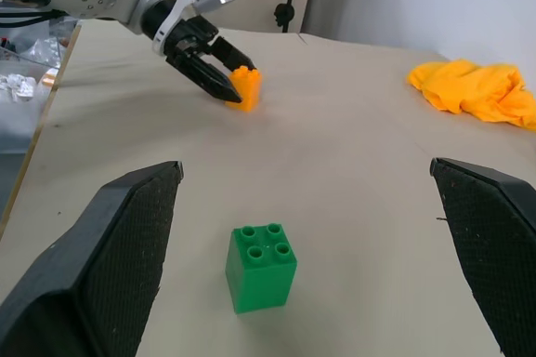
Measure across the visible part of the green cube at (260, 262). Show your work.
Actual size ≈ 4.8 cm
Endpoints: (254, 227), (268, 307)
Size in the image = √((268 - 254)² + (307 - 227)²) = 81 px
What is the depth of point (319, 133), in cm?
41.4
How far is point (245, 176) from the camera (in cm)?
31.9
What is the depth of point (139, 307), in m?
0.072
